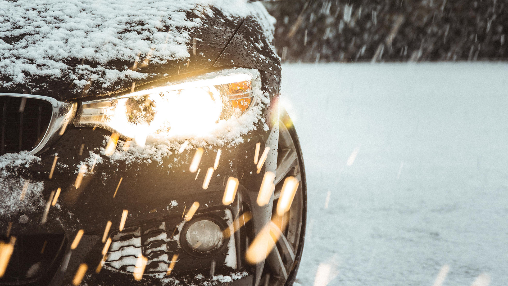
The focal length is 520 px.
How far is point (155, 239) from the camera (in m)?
1.263
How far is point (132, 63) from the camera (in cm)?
126.1
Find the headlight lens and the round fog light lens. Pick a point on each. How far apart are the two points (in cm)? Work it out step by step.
Headlight lens: at (175, 107), depth ≈ 124.4 cm
Round fog light lens: at (204, 235), depth ≈ 129.6 cm
Gap in the image plane ≈ 32.2 cm
Depth gap = 129.6 - 124.4 = 5.2 cm
Distance = sqrt(gap in the image plane^2 + depth gap^2) = sqrt(32.2^2 + 5.2^2) = 32.6 cm
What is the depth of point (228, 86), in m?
1.281
